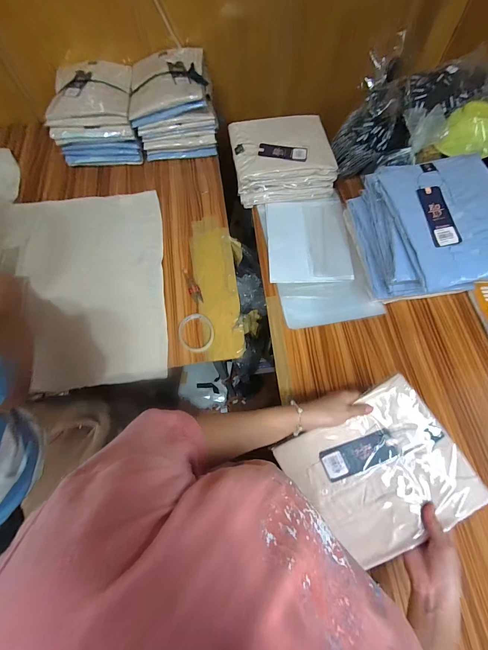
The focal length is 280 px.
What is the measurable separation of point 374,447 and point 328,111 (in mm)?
1123

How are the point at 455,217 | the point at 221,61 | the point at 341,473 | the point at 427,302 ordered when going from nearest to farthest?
the point at 341,473, the point at 455,217, the point at 427,302, the point at 221,61

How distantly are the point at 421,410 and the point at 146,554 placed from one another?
459mm

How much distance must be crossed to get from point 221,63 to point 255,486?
117.4 cm

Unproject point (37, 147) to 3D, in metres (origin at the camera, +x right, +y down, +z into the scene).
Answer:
(-0.674, -0.581, 0.913)

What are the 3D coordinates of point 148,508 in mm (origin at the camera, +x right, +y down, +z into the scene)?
(-57, 110, 168)

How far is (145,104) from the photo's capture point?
756mm

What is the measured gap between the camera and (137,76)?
80.6cm

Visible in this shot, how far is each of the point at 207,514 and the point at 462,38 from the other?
1261 mm

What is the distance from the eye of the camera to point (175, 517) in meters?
0.169

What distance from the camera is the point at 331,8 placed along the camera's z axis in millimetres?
795

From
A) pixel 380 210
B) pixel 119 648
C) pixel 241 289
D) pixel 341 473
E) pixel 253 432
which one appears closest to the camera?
pixel 119 648

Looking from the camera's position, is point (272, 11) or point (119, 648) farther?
point (272, 11)

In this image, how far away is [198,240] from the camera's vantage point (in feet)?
2.450

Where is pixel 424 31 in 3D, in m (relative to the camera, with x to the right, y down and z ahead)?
(0.511, -0.833, 0.792)

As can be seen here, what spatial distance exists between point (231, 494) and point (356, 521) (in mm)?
340

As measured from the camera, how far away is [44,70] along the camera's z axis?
2.865ft

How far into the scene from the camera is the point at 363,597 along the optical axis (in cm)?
24.1

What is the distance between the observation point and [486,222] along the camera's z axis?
0.500 metres

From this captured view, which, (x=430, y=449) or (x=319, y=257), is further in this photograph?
(x=319, y=257)

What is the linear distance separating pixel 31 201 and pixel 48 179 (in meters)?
0.103

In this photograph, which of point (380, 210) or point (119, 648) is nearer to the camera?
point (119, 648)

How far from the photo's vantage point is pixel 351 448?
1.521 ft
